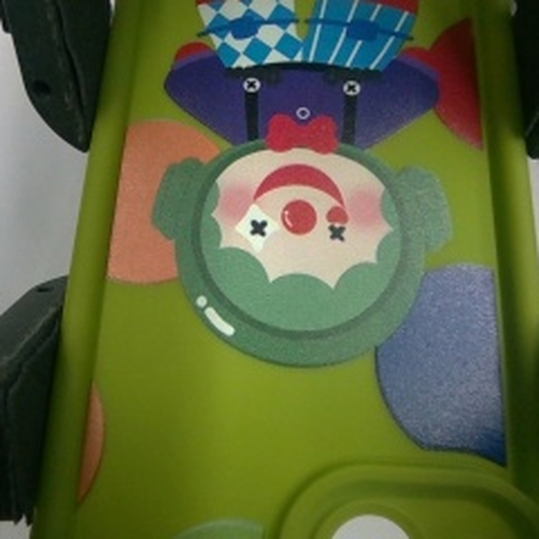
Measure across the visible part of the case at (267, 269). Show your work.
Real span ≈ 6.3 cm
Edge pixels: (72, 269), (537, 269)
Span in pixels = 537 − 72 = 465 px
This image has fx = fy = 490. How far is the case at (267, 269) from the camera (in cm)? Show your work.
Depth = focal length × real span ÷ span in pixels = 490 × 6.3 ÷ 465 = 6.6 cm
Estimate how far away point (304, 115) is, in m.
0.077
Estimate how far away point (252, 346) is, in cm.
6.3
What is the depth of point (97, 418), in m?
0.063
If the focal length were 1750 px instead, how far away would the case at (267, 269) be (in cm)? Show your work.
Depth = focal length × real span ÷ span in pixels = 1750 × 6.3 ÷ 465 = 23.7 cm
